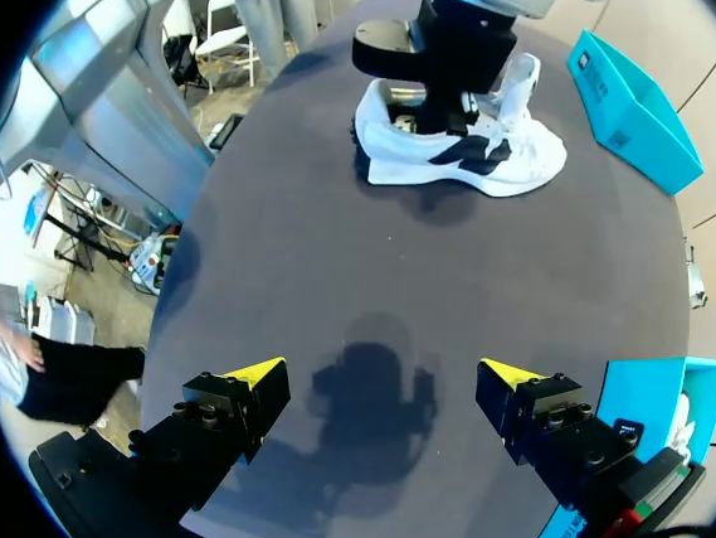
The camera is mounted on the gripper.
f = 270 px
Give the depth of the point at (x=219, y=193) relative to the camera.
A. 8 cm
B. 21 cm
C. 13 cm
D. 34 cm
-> D
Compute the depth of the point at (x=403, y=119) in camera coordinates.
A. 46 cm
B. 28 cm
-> B
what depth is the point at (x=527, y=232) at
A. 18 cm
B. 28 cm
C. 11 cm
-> B
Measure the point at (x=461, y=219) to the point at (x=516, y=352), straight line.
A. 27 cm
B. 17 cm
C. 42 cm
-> B
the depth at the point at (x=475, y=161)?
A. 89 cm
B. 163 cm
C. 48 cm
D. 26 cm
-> D
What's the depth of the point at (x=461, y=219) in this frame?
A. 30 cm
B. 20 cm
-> A
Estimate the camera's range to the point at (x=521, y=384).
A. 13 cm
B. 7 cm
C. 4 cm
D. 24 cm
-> B
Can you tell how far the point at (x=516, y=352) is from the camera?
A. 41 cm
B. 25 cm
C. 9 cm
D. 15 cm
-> B
